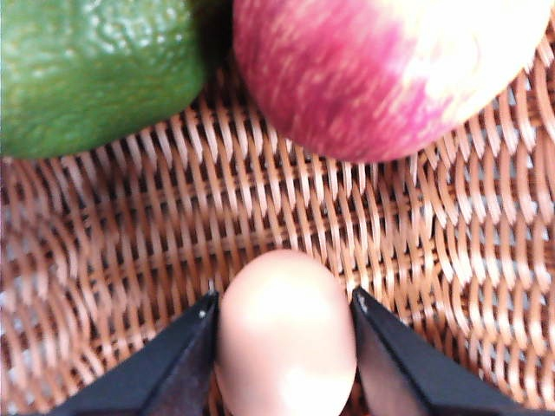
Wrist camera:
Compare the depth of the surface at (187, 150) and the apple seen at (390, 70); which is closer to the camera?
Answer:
Of the two, the surface at (187, 150) and the apple seen at (390, 70), the one nearest the camera is the apple seen at (390, 70).
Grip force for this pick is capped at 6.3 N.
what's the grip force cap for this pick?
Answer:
The grip force cap is 6.3 N.
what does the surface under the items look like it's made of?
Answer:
Woven wicker.
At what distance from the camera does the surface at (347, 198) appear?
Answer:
The surface at (347, 198) appears at a camera distance of 14.6 centimetres.
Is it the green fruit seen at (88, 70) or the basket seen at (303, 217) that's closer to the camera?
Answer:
The green fruit seen at (88, 70) and the basket seen at (303, 217) differ in depth, and the closer of them is the green fruit.
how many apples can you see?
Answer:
There is one apple in view.
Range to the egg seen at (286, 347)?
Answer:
The depth of the egg seen at (286, 347) is 10.6 centimetres.
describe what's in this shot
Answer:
A dark gripper is around a smooth, pinkish-tan, egg-shaped object over a woven basket, with a red and yellow apple and a shiny green fruit or vegetable at the top.
